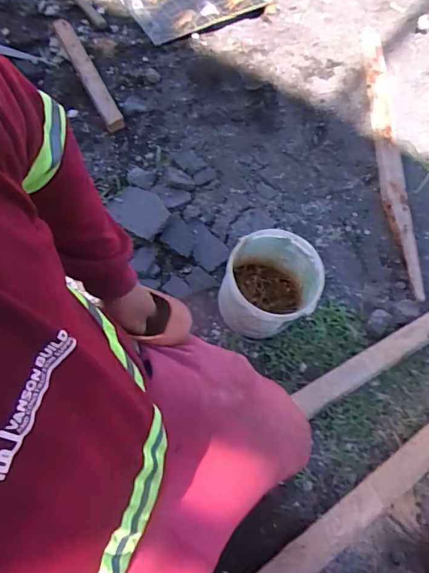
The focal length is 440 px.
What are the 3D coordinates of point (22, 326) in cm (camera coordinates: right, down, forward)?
(-9.0, 1.8, 20.3)

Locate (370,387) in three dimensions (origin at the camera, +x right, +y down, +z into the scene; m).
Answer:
(0.312, 0.202, 0.920)

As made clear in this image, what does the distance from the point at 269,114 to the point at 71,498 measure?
1122mm

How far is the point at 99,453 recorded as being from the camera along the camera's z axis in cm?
28.7

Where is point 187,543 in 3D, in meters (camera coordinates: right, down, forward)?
(-0.032, 0.298, 0.527)

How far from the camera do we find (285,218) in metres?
1.07

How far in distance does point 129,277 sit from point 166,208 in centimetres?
54.7

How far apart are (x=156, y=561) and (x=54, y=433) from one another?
1.121 feet

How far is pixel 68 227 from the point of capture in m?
0.45

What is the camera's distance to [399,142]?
1.16 m

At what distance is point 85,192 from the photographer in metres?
0.46

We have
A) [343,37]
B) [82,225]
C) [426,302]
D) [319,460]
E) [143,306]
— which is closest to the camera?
[82,225]

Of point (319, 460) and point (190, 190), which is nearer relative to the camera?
point (319, 460)

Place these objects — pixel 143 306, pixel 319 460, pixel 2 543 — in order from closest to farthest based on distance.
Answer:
pixel 2 543, pixel 143 306, pixel 319 460

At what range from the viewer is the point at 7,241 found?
0.666 ft

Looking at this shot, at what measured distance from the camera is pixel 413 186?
1.10 metres

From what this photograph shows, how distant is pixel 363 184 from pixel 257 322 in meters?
0.51

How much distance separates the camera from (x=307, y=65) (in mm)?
1277

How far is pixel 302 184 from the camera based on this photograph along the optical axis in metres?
1.11

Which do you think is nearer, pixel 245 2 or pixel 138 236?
pixel 138 236

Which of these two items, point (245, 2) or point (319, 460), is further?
point (245, 2)

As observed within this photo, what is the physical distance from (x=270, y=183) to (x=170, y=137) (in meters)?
0.30

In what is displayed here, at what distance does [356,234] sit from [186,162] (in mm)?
454
